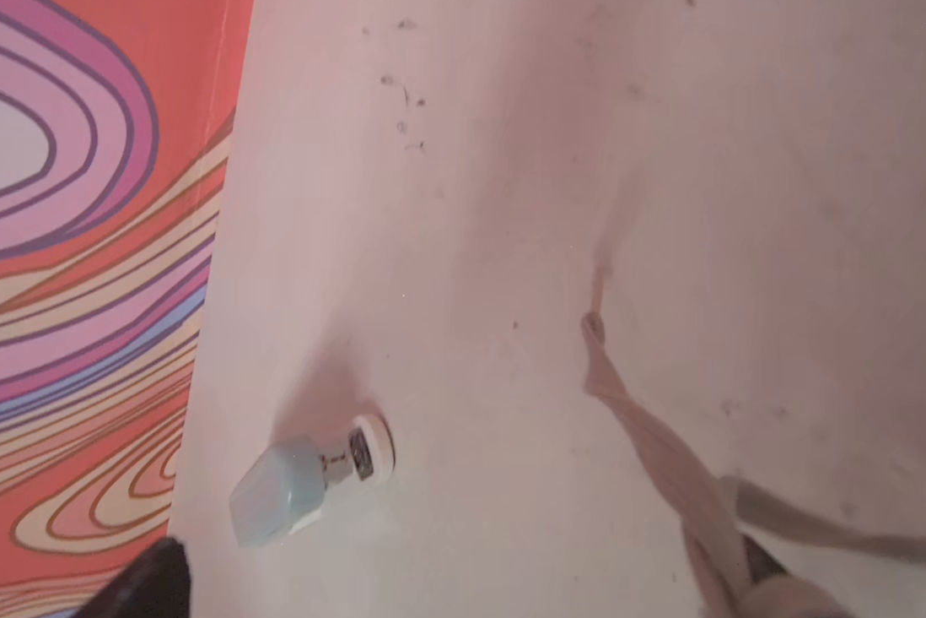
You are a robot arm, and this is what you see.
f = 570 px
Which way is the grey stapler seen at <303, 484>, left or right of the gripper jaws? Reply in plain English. It's left for the grey stapler seen at <303, 484>.
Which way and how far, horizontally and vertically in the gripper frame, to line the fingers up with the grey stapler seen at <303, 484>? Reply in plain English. It's 6.5 cm to the left and 9.7 cm down in the gripper's frame.
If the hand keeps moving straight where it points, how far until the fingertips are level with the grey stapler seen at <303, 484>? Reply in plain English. Still 10.3 cm.
